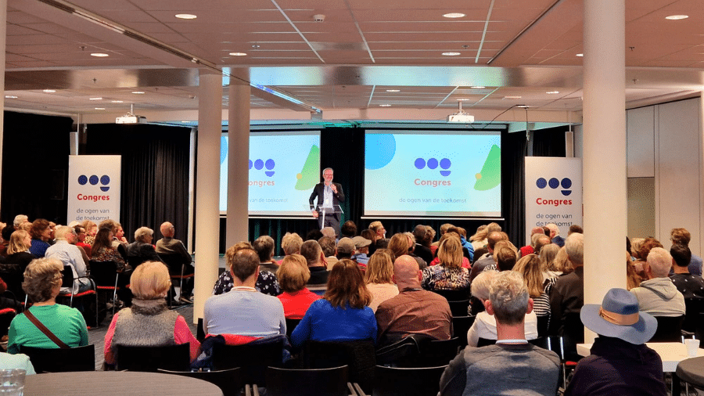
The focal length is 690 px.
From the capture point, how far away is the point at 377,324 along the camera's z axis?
15.0ft

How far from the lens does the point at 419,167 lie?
16.7 m

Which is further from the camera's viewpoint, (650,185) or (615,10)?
(650,185)

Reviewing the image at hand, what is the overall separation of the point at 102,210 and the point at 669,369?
12466 millimetres

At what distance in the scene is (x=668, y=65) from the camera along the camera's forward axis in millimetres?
8969

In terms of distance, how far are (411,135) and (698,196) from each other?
22.6 ft

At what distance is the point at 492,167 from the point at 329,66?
843 centimetres

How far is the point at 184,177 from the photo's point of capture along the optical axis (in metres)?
18.3

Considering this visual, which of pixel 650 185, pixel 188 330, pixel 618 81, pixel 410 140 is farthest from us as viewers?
pixel 410 140

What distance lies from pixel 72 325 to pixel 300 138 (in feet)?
44.3

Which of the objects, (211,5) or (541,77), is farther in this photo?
(541,77)

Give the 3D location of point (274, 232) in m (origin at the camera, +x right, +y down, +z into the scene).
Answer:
(-2.05, 0.91, 18.20)

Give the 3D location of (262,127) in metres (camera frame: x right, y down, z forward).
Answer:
(-2.31, -1.83, 17.88)

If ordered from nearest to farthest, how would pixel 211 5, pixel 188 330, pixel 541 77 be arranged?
pixel 188 330 → pixel 211 5 → pixel 541 77

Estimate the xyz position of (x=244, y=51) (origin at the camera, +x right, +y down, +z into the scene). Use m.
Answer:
(-1.28, -1.74, 8.23)

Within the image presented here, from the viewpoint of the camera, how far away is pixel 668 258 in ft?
18.5

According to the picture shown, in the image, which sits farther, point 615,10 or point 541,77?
point 541,77

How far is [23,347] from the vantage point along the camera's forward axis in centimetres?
388

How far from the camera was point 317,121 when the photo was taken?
16297 mm

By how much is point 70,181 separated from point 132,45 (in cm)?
753

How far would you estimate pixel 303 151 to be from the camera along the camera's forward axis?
17406 millimetres

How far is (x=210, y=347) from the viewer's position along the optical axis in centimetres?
408

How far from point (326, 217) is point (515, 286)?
11382mm
